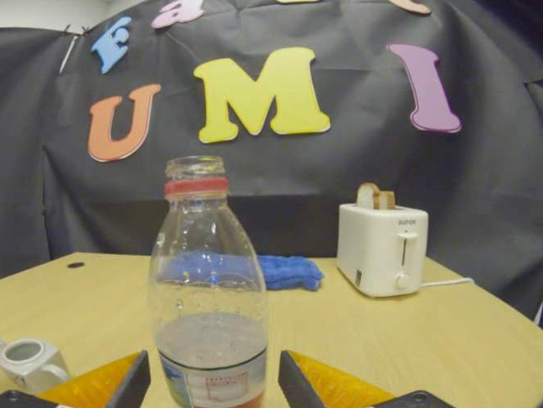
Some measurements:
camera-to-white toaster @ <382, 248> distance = 40.7 cm.
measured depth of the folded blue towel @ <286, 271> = 53.0 cm.
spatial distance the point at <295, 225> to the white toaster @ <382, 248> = 27.9 cm.
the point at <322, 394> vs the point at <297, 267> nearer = The point at <322, 394>.
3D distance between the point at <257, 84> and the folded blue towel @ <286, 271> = 55.0 cm.
